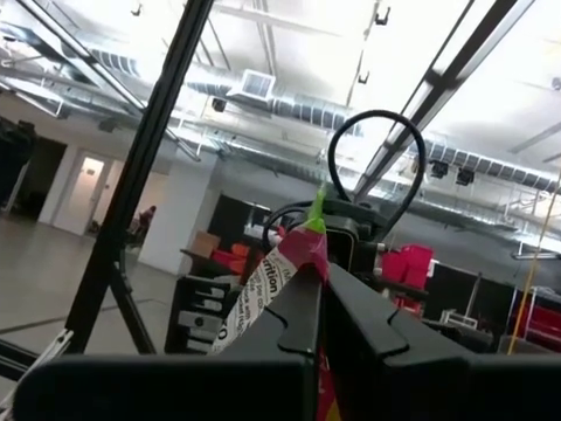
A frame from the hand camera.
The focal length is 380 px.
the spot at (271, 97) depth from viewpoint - 3.90 m
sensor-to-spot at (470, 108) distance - 3.40 m
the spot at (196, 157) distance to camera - 5.26 m
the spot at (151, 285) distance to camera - 4.49 m
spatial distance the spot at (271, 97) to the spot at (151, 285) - 2.59 m
